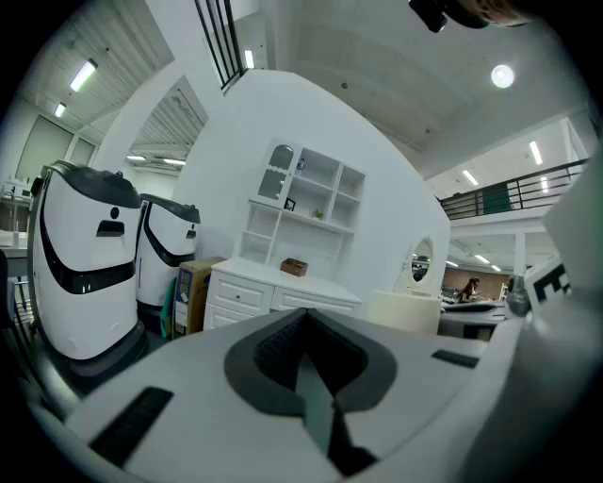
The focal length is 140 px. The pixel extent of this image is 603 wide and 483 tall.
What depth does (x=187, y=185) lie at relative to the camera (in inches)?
53.13

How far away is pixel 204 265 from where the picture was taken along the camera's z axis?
0.925 meters

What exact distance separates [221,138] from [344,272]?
2.070 meters

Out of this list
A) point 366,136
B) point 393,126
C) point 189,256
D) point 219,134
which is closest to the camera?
point 189,256

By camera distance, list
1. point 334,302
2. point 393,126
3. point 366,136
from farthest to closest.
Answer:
1. point 393,126
2. point 366,136
3. point 334,302

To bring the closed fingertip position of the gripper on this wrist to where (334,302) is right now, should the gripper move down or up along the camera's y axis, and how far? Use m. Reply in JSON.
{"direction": "down", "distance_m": 0.339}

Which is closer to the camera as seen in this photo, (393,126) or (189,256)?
(189,256)

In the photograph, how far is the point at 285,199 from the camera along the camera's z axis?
3.771 feet

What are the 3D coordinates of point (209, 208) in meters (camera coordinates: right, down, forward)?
(-1.018, -0.359, 1.373)

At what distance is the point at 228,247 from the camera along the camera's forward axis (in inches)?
54.73

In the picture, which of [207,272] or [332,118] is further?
[332,118]

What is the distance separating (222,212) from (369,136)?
2084mm

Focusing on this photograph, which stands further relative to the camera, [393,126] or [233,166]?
[393,126]

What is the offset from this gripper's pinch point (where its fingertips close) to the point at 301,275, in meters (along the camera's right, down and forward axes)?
(-0.025, 0.251, 1.099)

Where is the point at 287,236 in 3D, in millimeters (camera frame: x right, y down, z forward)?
(-154, -46, 1440)

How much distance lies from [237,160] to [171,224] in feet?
3.213

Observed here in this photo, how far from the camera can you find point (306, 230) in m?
1.468

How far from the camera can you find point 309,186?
1.292 m

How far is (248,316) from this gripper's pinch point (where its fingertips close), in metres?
0.850

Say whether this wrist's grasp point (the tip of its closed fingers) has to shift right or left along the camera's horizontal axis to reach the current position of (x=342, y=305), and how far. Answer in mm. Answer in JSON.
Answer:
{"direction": "right", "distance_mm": 249}

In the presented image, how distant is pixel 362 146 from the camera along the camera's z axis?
5.027 feet

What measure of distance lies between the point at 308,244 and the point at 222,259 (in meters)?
0.871

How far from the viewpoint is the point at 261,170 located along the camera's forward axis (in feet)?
3.666

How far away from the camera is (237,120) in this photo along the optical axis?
1387mm

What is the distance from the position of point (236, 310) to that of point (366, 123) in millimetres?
2604

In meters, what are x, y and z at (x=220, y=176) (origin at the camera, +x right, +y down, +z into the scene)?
(-0.913, -0.714, 1.382)

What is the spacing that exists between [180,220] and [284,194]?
0.860 metres
